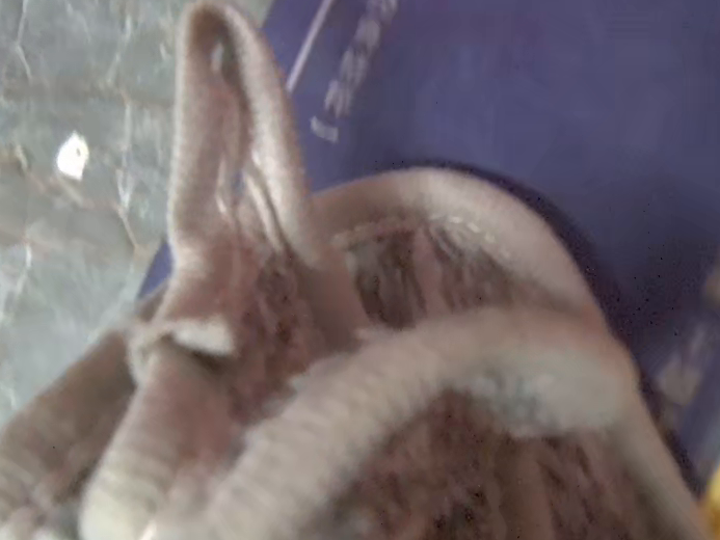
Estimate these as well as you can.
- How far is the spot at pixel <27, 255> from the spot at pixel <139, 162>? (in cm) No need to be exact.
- around 3 centimeters
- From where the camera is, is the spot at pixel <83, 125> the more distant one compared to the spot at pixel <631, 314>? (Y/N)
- Y
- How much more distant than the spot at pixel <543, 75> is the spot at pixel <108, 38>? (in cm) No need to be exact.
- around 3 centimeters
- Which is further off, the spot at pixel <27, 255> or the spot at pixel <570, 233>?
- the spot at pixel <27, 255>
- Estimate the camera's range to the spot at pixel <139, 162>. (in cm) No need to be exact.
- around 13 centimeters
